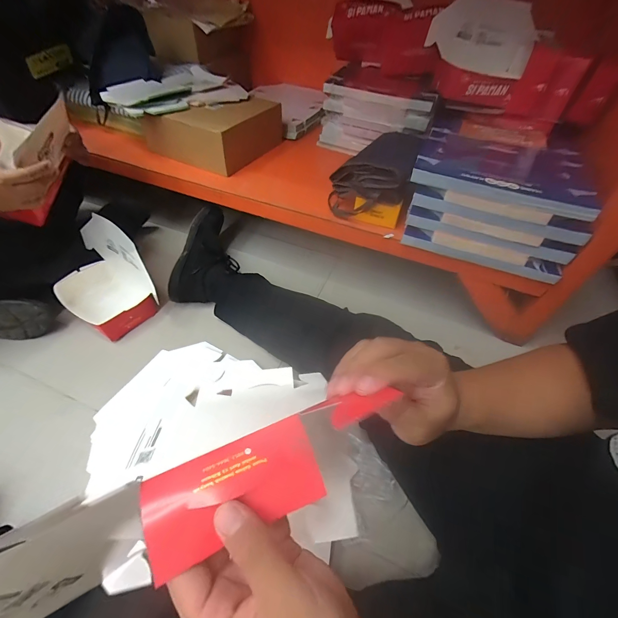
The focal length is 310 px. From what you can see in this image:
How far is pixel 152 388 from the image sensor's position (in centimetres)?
57.8

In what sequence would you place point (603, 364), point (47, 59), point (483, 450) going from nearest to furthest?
point (603, 364) < point (483, 450) < point (47, 59)

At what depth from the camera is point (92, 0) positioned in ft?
2.730

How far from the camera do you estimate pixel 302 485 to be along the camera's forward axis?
8.19 inches

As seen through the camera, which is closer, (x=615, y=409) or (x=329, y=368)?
(x=615, y=409)

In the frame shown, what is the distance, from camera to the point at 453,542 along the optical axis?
358 millimetres

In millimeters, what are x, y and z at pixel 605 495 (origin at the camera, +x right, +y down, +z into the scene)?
(307, 193, 320)

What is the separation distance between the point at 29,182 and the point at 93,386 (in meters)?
0.366

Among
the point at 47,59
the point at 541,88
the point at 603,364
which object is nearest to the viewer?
the point at 603,364

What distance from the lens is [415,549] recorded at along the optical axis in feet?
1.488

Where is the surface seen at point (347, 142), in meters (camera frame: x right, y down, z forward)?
(0.105, -0.455, 0.845)

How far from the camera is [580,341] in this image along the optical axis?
33.5 cm

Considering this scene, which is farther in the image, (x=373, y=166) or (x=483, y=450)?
(x=373, y=166)

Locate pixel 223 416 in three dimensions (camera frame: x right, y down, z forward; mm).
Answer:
(-139, 173, 500)

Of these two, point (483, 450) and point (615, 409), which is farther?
point (483, 450)

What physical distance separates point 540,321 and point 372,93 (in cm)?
65.2

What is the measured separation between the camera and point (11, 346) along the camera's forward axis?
2.144 feet

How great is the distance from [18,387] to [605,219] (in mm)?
1064

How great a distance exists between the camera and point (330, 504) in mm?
357

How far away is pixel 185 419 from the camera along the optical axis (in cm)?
49.5

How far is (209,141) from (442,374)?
0.699 m

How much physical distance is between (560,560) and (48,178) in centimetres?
85.9

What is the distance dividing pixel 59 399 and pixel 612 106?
130.5 centimetres
